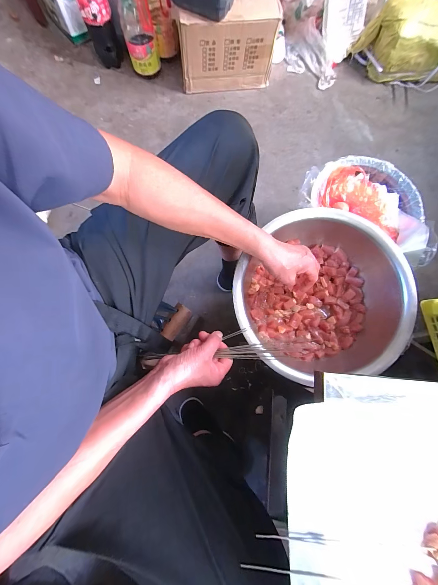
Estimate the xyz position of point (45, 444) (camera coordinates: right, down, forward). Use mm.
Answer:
(-172, 151, 233)

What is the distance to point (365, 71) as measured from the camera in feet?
3.153

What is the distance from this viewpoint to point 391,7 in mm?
817

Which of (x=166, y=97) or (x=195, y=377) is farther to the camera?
(x=166, y=97)

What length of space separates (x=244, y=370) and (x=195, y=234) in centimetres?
50.0

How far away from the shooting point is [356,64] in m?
0.971

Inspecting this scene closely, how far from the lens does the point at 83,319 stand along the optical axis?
10.15 inches

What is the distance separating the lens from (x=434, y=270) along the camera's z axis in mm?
796

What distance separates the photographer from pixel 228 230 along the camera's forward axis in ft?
1.131

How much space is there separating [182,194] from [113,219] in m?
0.130

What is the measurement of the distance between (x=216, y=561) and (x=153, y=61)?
1.331m

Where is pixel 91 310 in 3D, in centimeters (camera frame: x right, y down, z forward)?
(-14.6, 2.0, 26.9)

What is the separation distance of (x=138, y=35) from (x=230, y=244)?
1049 millimetres

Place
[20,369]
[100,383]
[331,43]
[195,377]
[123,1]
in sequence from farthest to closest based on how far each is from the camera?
[331,43] → [123,1] → [195,377] → [100,383] → [20,369]

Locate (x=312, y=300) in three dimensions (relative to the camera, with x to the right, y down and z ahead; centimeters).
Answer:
(19.9, 1.7, 49.9)

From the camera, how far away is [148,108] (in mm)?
925

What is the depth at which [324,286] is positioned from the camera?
49.9 centimetres

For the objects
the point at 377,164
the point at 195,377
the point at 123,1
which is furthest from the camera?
the point at 123,1

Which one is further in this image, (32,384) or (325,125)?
(325,125)

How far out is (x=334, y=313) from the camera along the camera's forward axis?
1.611ft

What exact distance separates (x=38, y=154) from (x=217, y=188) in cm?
23.1

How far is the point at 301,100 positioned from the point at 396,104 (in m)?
0.381

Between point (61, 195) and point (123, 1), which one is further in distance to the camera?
point (123, 1)
